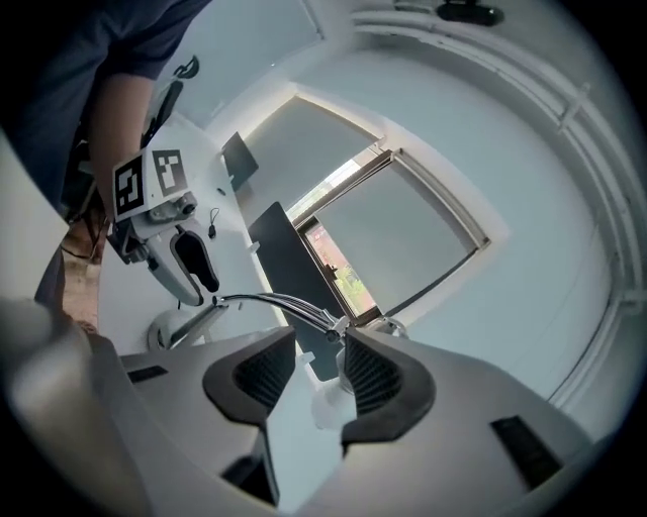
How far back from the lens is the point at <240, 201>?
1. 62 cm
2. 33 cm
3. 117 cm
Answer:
3. 117 cm
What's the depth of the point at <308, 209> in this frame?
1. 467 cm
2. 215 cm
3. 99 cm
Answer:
3. 99 cm
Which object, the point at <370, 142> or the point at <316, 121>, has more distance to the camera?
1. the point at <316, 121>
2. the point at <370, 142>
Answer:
1. the point at <316, 121>
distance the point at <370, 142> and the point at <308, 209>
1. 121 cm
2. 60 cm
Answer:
2. 60 cm
